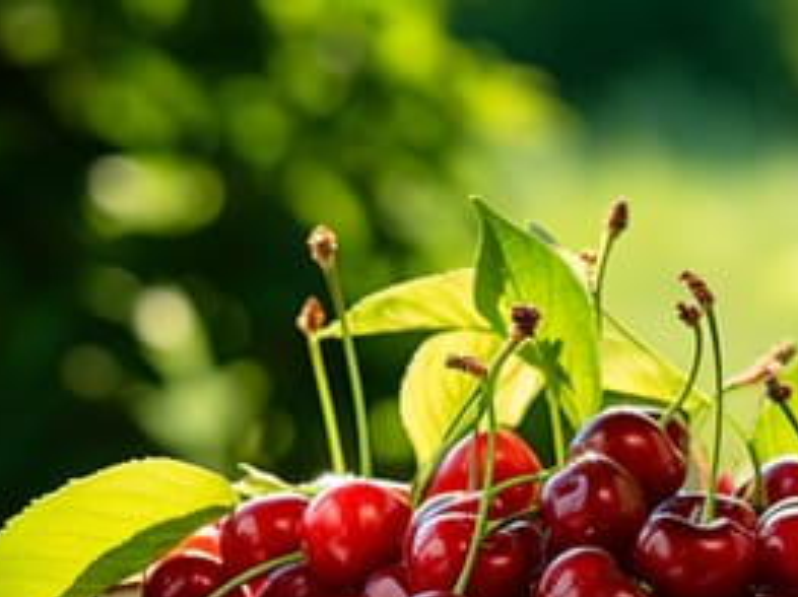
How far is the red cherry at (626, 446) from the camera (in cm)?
130.2
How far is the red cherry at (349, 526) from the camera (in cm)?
130.0
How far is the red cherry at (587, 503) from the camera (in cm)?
128.3
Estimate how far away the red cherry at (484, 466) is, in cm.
132.7
